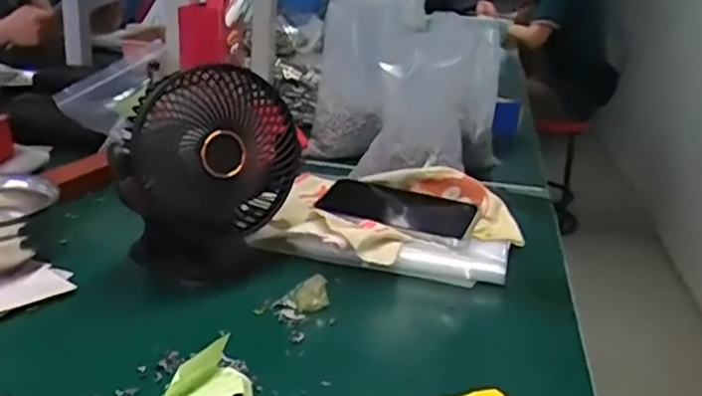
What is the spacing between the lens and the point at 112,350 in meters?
0.570

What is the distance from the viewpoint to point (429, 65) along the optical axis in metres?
0.790

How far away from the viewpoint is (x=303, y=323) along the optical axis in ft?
1.775

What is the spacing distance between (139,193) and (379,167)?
0.295m

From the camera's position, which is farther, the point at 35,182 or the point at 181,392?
the point at 35,182

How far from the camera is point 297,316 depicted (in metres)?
0.548

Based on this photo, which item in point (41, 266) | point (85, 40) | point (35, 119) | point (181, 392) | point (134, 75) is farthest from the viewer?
point (85, 40)

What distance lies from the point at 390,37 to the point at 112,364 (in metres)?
0.493

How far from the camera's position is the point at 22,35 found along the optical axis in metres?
1.378

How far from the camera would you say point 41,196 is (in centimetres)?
61.7

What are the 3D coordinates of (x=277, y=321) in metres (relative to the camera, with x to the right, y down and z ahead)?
(-0.060, 0.101, 0.544)

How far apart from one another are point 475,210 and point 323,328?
25.0cm

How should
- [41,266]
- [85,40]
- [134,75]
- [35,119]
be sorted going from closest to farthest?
[41,266] → [134,75] → [35,119] → [85,40]

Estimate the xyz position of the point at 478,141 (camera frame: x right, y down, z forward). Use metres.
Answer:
(0.174, -0.076, 0.902)

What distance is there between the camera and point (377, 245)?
2.032 feet

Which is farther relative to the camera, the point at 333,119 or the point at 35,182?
the point at 333,119

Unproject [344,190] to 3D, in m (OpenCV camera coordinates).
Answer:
(-0.007, -0.009, 0.764)

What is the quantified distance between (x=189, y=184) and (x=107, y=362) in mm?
167

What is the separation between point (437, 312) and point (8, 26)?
1218mm

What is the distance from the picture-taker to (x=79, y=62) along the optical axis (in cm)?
108.5

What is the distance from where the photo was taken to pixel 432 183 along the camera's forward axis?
71.5cm

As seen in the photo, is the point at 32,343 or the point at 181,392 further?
the point at 32,343

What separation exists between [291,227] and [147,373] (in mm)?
219
